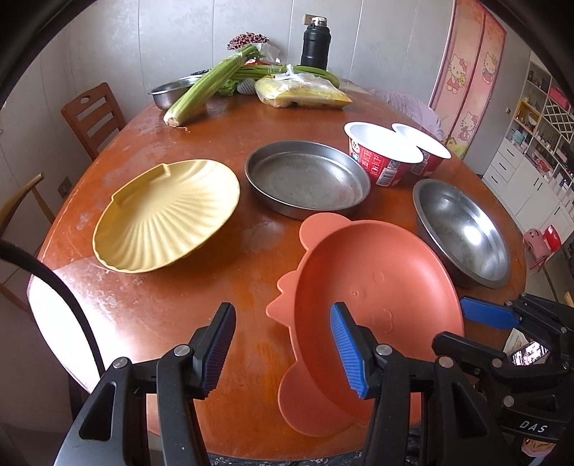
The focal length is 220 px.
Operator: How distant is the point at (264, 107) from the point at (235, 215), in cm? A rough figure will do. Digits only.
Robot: 35
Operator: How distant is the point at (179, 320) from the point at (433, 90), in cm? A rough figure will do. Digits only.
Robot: 196
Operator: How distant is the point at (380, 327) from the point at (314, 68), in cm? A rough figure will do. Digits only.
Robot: 76
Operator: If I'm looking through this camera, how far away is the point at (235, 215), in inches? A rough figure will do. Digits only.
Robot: 8
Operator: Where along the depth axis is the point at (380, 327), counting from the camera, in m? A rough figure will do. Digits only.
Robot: 0.14
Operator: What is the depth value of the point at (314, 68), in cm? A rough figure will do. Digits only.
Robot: 53
